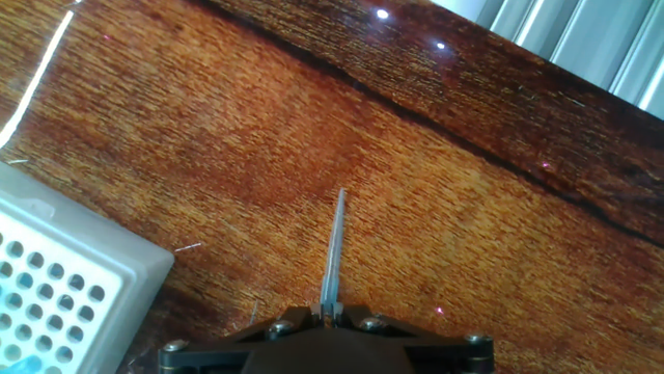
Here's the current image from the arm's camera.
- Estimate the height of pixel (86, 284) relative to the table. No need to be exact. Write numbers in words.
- Six centimetres.
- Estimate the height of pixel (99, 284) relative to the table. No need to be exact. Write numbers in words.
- Six centimetres.
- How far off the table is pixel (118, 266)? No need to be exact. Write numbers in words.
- Five centimetres.
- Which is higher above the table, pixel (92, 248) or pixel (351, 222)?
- Pixel (92, 248).
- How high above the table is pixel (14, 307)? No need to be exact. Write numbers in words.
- Six centimetres.
